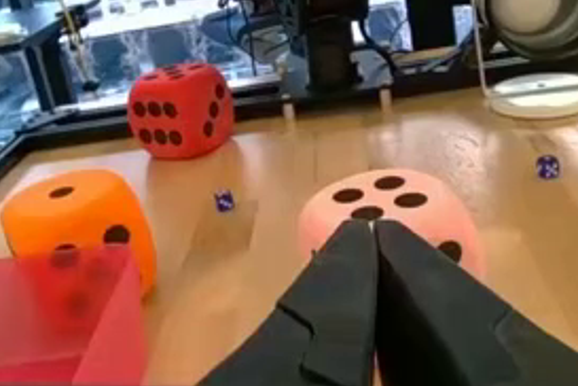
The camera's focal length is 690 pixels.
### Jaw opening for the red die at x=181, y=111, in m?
around 0.109 meters

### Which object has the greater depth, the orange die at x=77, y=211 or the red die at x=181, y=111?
the red die

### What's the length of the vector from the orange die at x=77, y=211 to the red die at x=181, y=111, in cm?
around 27.8 centimeters

